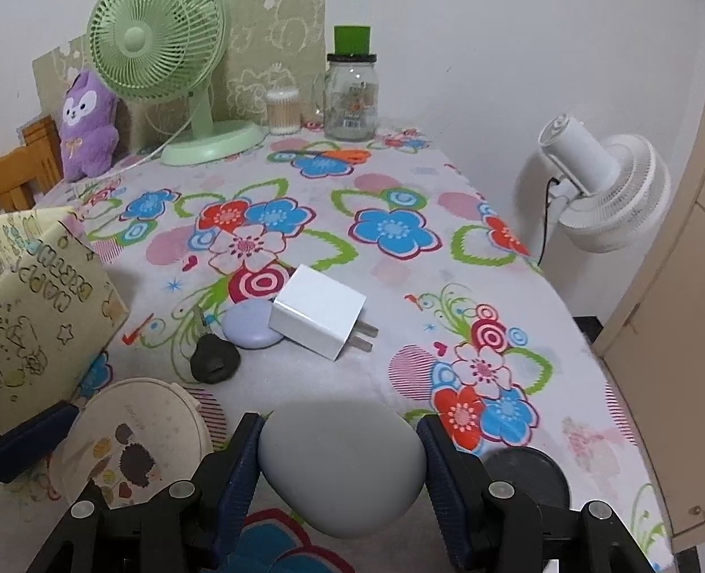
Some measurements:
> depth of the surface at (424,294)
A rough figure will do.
248 mm
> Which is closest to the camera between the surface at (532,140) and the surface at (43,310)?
the surface at (43,310)
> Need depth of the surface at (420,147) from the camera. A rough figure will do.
496 mm
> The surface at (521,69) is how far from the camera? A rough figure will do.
552 mm
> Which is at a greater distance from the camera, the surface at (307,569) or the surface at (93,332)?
the surface at (93,332)
